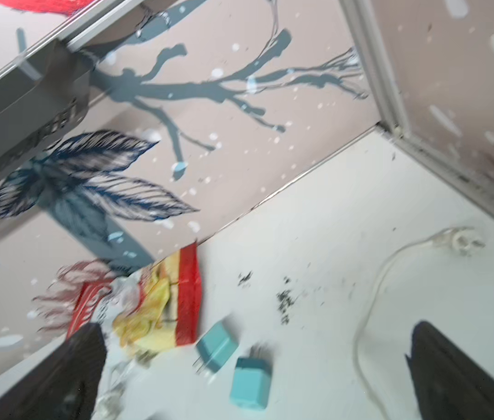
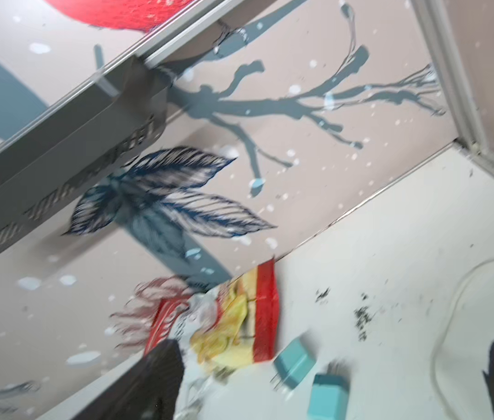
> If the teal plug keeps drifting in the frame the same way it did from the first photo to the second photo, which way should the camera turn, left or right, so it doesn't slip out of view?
right
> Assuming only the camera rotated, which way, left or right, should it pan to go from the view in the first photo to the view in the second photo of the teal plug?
left
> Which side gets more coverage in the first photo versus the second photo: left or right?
right
